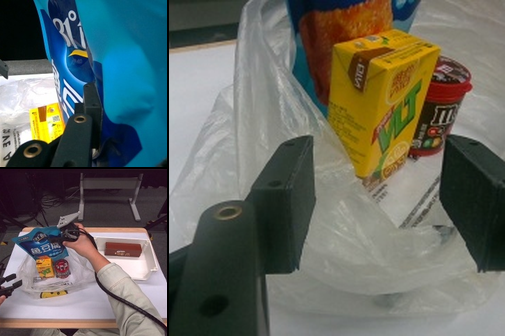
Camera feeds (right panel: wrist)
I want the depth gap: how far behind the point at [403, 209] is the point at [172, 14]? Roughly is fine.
147 cm
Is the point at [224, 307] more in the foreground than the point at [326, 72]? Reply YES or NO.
YES
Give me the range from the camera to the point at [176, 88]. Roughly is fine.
34 cm
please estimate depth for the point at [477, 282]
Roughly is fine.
17 cm
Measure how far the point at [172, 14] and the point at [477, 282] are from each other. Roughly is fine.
201 cm
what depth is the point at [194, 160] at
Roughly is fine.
25 cm
